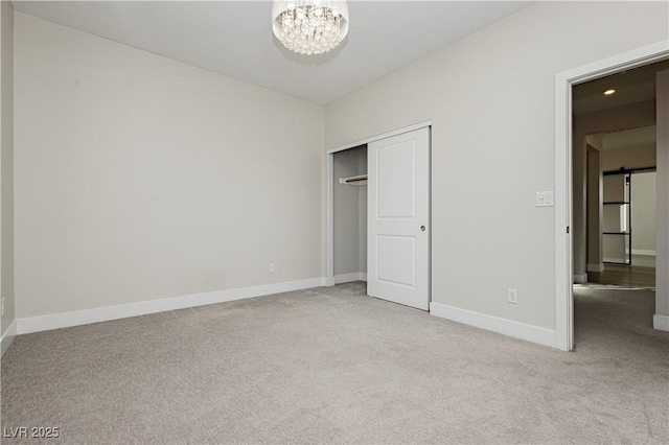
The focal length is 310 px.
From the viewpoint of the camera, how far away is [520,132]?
2662mm

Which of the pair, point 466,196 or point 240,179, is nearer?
point 466,196

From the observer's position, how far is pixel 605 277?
5.65 meters

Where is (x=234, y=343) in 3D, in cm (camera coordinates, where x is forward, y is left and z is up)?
(254, 81, -98)

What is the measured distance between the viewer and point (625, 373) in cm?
200

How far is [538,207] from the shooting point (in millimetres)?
2555

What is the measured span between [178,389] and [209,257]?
7.00 feet

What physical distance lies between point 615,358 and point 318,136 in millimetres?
4186

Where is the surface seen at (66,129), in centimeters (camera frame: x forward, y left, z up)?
(292, 249, 87)

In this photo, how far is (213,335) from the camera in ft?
8.88

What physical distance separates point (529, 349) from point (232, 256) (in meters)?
3.25

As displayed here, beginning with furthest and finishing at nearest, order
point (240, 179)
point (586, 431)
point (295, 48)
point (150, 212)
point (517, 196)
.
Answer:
1. point (240, 179)
2. point (150, 212)
3. point (517, 196)
4. point (295, 48)
5. point (586, 431)

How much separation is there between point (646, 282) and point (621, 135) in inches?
140

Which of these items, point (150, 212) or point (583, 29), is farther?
point (150, 212)

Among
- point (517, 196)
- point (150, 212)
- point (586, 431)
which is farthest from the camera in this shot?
point (150, 212)

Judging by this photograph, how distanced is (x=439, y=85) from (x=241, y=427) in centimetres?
336

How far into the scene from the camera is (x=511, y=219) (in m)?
2.72

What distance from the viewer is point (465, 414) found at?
1.58 metres

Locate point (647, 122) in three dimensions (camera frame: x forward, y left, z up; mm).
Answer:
(4684, -4664, 1487)

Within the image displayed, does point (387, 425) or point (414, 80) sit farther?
point (414, 80)

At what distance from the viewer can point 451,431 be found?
1.45 meters

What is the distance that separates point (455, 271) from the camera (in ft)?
10.3

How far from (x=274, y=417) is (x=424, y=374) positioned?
3.20 feet
